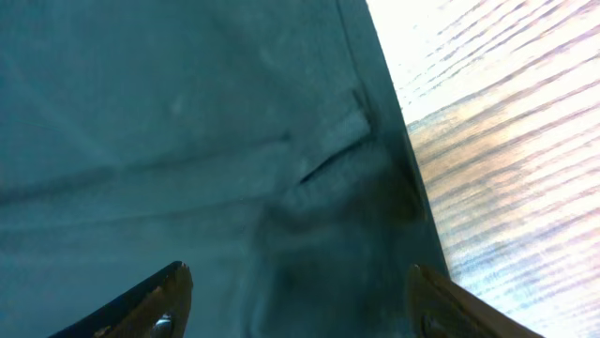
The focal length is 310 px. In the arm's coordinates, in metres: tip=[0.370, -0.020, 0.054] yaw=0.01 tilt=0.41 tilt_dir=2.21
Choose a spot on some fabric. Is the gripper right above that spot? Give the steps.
Fabric: at (204, 145)
Going straight down, the gripper lands at: (328, 224)
Error right in the image ≈ -0.071 m
Error up in the image ≈ 0.040 m
Image right, in the arm's axes = (cos(yaw), sin(yaw)) = (cos(0.01), sin(0.01)) = (1.000, 0.010)
Image up, in the arm's axes = (-sin(yaw), cos(yaw)) = (-0.010, 1.000)
Move = error right · image right + error up · image up = -0.071 · (1.000, 0.010) + 0.040 · (-0.010, 1.000) = (-0.071, 0.039) m
Goal = tip + move = (0.370, -0.020) + (-0.071, 0.039) = (0.299, 0.019) m
Distance to move = √((-0.071)² + 0.039²) = 0.081 m
Lined up (within 0.02 m)? 0.081 ≥ 0.02, so no
